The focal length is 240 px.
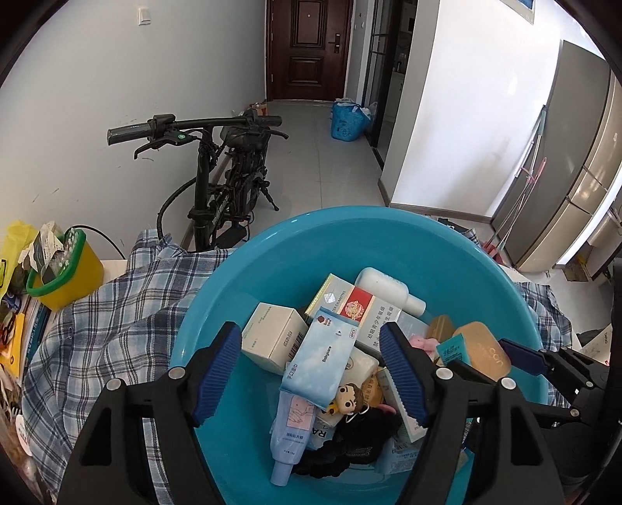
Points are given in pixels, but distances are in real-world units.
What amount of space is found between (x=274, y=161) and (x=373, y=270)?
1912 millimetres

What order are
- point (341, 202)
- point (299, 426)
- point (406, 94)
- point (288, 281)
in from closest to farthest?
point (299, 426) → point (288, 281) → point (406, 94) → point (341, 202)

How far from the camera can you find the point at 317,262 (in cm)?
25.1

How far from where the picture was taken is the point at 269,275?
0.737 feet

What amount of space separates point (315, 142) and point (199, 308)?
7.778 ft

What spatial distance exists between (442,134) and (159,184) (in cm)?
153.8

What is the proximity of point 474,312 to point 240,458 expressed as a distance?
284 millimetres

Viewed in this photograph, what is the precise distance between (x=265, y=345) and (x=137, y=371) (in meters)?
0.165

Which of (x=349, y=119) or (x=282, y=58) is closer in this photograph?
(x=349, y=119)

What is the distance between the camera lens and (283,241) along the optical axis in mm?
222

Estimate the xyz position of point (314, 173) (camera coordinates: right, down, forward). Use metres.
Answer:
(0.033, -0.706, 1.809)

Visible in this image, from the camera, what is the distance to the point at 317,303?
235mm

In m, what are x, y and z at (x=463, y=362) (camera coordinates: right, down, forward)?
(0.110, 0.072, 0.136)

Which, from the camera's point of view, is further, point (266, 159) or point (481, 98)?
point (266, 159)

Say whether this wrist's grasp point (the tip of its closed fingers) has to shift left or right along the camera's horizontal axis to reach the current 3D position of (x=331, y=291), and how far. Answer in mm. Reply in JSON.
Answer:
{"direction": "right", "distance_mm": 22}

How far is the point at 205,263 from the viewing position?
12.18 inches

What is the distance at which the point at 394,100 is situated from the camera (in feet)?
5.671

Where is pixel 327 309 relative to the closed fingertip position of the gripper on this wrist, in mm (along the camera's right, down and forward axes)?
(15, 8, 85)

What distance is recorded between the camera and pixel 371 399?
18.6 centimetres

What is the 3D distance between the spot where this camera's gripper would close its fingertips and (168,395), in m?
0.086

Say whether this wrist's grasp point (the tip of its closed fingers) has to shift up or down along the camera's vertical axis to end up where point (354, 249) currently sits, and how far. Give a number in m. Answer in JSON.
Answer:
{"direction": "up", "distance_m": 0.049}

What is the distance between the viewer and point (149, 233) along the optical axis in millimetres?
336

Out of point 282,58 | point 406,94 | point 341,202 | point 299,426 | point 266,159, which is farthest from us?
point 282,58

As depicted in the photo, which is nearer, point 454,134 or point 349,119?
point 454,134

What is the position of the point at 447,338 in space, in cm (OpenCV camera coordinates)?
(15.9, 8.8, 23.5)

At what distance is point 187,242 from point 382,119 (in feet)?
6.638

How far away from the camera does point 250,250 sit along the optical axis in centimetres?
21.0
